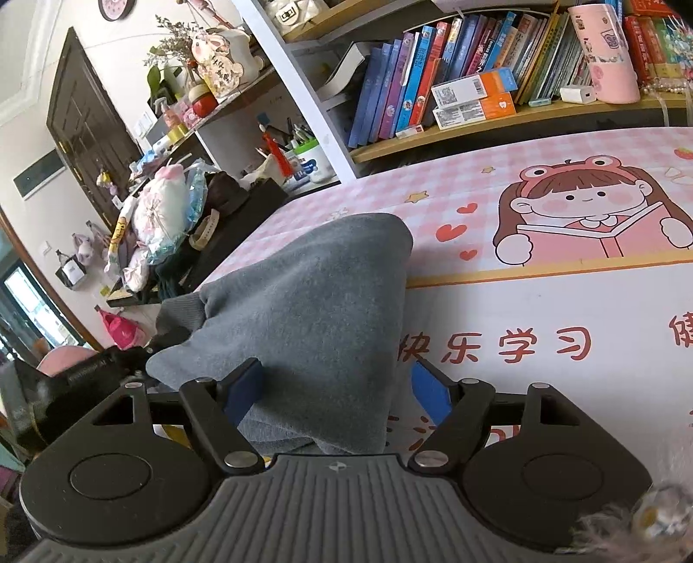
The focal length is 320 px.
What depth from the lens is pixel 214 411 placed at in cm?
7.2

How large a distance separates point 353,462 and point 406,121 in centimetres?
63.9

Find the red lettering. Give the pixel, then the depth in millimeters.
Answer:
(520, 354), 169 millimeters

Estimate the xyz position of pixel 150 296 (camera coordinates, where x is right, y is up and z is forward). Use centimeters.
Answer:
(-46.6, -2.0, 72.1)

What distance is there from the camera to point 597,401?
118mm

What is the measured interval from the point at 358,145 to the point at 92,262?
7.794 feet

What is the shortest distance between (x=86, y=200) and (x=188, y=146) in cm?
193.2

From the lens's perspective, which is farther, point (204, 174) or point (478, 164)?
point (204, 174)

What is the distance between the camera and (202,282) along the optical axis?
1.877ft

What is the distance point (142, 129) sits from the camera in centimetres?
119.9

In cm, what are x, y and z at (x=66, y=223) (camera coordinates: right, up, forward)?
(-211.1, 51.3, 184.3)

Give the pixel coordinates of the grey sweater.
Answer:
[312,312]

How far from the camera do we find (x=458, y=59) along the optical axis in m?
0.44

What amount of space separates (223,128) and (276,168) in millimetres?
248

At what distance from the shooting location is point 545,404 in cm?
7.1

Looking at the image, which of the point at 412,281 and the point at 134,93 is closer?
the point at 412,281

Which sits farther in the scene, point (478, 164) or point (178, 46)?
point (178, 46)

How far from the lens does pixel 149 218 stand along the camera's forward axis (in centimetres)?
62.7

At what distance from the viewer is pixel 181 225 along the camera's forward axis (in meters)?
0.64
